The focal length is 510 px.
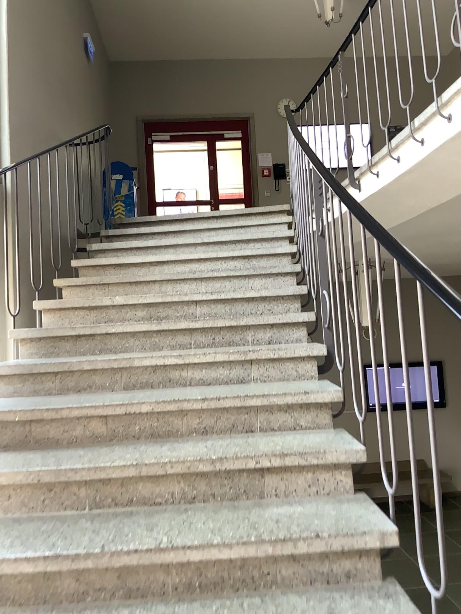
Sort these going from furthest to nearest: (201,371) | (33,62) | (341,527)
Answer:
(33,62) > (201,371) > (341,527)

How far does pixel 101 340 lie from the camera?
2752 mm

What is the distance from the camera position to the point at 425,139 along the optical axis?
108 inches

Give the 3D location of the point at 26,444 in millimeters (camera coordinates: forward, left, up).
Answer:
(2053, 815, -576)

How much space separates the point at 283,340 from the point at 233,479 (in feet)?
3.03

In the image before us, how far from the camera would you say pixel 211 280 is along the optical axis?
3248 millimetres

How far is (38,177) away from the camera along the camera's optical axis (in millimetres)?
3596

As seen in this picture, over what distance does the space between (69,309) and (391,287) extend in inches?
83.9

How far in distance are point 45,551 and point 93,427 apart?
665 mm

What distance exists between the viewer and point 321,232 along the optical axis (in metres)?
2.54

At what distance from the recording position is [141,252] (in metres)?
3.81

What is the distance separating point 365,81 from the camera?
337 cm

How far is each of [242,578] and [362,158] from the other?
9.33 ft

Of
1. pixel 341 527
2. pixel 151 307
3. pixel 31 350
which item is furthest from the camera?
pixel 151 307

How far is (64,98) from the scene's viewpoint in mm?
4895

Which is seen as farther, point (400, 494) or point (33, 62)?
point (33, 62)

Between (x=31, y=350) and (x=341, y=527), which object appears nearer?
(x=341, y=527)

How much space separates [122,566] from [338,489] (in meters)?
0.75

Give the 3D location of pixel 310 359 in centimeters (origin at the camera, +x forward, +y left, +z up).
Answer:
(239, -38, -28)

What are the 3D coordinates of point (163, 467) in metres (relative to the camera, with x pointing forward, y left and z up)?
(1.78, 0.23, -0.58)

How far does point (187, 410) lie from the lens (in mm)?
2068

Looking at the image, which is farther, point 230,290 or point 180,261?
point 180,261

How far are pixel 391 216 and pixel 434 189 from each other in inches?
23.6
